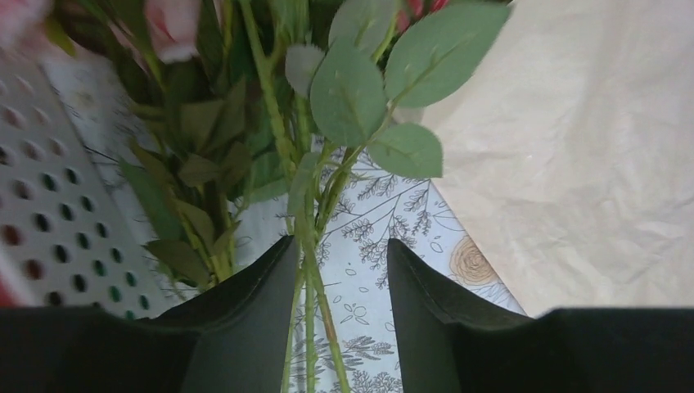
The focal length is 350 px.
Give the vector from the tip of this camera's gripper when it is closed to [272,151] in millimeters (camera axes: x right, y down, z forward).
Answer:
(-35, -43, 25)

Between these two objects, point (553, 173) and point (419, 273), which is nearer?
point (419, 273)

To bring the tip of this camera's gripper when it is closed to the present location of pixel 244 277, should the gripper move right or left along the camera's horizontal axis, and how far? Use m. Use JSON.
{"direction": "left", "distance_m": 0.027}

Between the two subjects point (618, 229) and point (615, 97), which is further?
point (618, 229)

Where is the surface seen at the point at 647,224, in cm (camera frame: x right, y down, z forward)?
(19.7, 1.6, 22.9)

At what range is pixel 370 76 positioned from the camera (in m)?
0.136

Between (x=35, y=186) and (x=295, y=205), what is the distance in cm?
10.7

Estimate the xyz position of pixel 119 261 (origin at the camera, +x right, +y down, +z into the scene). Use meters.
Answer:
(-0.120, 0.032, 0.182)

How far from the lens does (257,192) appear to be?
0.633ft

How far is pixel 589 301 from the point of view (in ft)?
0.786

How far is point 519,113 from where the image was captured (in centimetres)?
20.4

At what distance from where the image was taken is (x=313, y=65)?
0.133 m

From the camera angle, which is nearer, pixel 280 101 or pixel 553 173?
pixel 280 101

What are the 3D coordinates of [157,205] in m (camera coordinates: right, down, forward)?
(-0.094, 0.003, 0.172)

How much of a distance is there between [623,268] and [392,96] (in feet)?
0.697

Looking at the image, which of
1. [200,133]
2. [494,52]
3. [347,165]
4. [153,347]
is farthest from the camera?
[494,52]

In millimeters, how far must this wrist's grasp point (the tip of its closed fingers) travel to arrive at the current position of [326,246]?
68

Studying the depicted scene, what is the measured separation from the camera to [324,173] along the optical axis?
0.182 meters

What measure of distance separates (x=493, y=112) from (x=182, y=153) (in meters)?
0.166

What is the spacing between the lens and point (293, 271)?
0.129 m

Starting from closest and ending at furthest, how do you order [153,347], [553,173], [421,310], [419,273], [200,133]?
[153,347] < [421,310] < [419,273] < [200,133] < [553,173]

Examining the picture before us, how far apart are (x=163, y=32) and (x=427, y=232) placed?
0.557 ft

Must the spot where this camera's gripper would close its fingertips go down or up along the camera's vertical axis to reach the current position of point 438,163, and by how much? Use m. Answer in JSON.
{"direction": "up", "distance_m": 0.036}

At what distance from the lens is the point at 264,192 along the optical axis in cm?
19.6

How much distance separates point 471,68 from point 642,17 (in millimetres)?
140

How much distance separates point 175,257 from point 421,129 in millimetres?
132

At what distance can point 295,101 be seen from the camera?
0.147m
